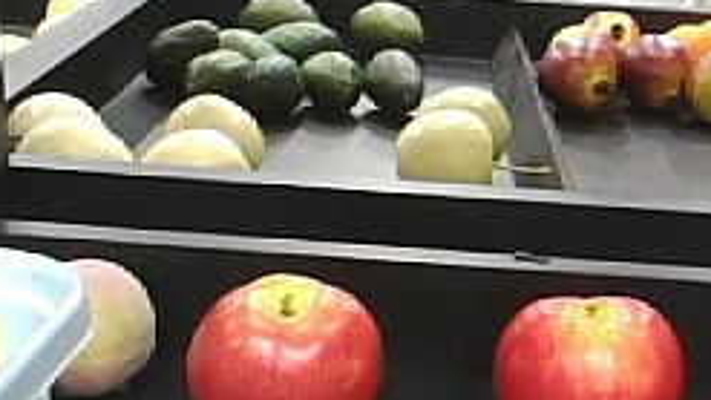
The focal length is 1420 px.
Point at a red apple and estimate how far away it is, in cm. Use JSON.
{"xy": [283, 358], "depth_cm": 68.9}
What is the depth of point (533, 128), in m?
1.204
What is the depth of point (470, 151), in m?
1.053
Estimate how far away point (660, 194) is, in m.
1.179
